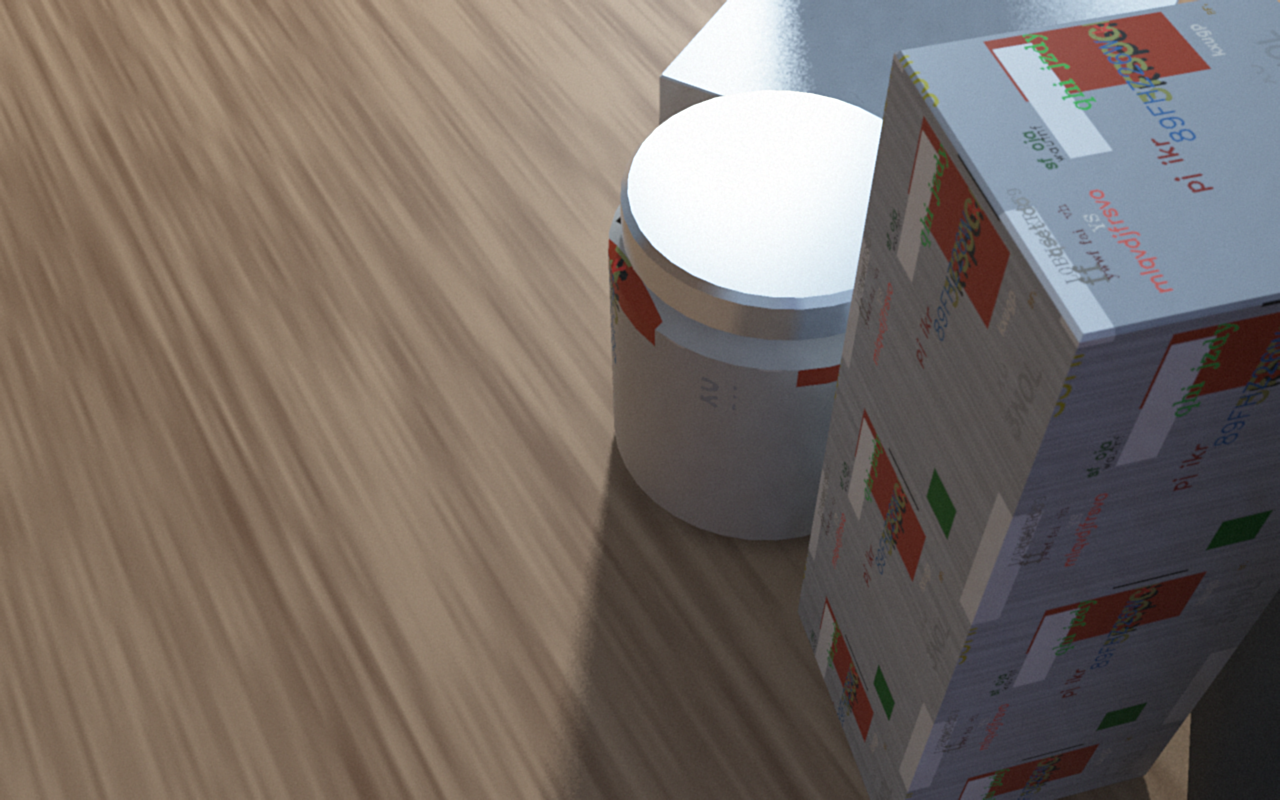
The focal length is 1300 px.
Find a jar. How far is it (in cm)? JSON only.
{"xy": [737, 304], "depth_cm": 30.9}
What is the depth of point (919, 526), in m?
0.257
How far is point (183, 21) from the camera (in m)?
0.552
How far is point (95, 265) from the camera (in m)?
0.459
